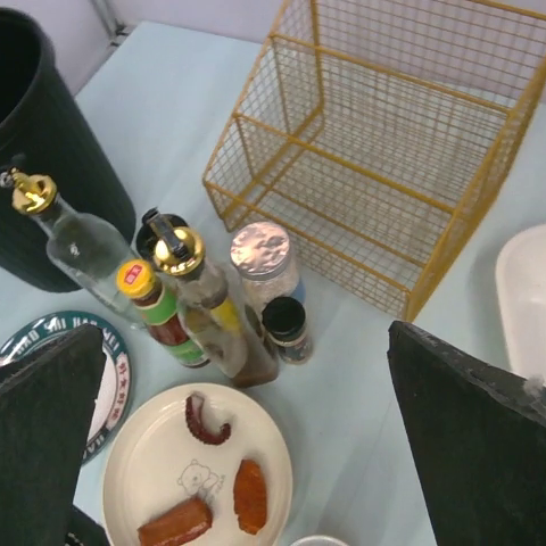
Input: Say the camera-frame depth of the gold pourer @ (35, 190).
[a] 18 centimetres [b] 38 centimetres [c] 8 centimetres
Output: b
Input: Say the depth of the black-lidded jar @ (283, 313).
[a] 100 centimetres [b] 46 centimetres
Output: b
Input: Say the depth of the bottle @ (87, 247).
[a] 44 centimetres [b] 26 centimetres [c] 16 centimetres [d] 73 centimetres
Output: a
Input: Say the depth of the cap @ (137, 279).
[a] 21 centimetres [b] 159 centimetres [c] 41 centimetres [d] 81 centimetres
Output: c
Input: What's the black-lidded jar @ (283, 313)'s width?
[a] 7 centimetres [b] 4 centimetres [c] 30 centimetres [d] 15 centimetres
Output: b
